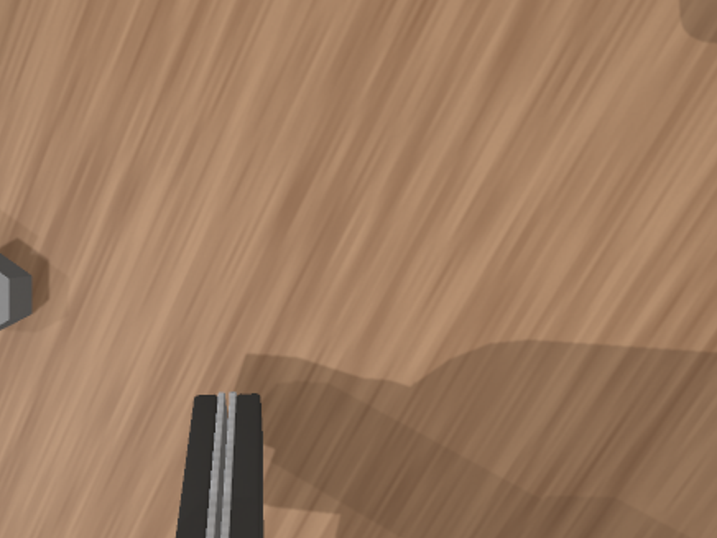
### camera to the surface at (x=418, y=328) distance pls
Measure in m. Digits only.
0.112

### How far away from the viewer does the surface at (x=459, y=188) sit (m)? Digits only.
0.110

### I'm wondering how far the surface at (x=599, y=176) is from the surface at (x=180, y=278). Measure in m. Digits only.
0.089

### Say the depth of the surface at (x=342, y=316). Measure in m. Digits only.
0.112

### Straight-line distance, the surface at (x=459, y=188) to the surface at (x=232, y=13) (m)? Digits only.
0.059

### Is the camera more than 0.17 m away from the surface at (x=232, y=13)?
nope

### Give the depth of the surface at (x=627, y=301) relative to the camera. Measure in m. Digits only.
0.112

